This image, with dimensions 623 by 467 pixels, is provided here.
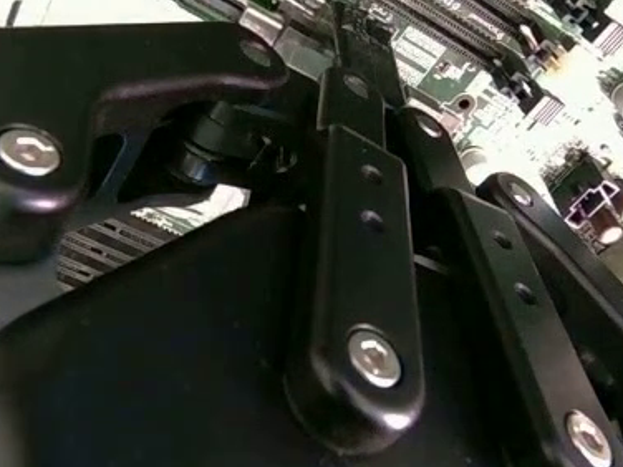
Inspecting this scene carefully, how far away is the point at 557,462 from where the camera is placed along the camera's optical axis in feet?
0.237

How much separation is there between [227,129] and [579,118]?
3.98 inches

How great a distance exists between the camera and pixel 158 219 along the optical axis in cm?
19.5

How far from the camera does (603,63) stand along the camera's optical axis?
159 mm

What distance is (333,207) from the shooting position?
0.288ft

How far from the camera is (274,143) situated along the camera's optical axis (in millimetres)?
118

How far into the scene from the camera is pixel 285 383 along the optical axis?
7.1cm

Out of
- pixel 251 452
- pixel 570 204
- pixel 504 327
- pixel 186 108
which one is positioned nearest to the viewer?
pixel 251 452

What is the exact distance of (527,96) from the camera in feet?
0.481

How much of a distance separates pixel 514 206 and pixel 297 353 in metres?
0.068

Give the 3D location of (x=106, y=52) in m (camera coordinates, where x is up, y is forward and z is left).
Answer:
(0.027, 0.094, 0.030)

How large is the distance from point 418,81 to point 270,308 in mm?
100

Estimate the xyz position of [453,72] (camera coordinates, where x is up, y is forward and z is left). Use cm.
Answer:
(4.0, 16.0, -3.5)

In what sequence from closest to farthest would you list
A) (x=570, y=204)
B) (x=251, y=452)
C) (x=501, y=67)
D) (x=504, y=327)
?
1. (x=251, y=452)
2. (x=504, y=327)
3. (x=501, y=67)
4. (x=570, y=204)

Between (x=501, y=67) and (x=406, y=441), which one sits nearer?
(x=406, y=441)

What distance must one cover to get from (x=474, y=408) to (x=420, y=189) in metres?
0.043

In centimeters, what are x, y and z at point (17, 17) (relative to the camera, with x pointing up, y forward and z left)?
(4.9, 14.4, 6.7)

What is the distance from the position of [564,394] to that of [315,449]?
0.032 metres

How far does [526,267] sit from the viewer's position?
100 mm

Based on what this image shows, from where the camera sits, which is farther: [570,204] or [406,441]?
[570,204]

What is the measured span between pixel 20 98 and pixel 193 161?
39mm

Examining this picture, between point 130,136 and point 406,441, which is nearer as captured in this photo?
point 406,441

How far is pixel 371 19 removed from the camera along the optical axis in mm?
148
